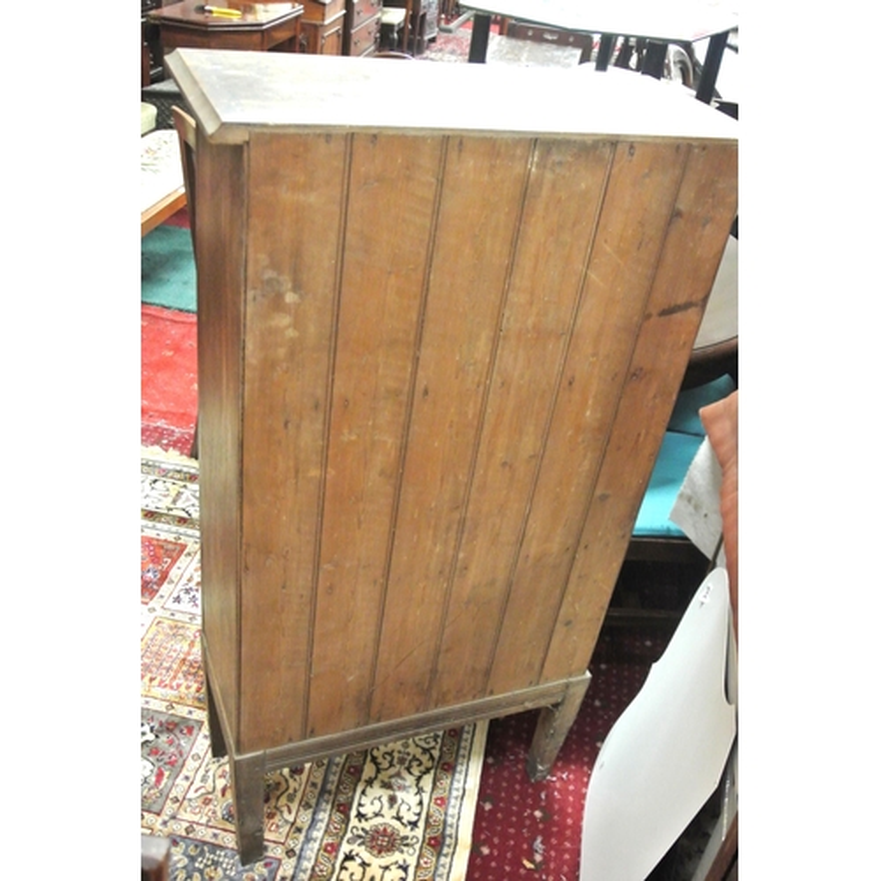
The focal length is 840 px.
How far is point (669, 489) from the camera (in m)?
1.662
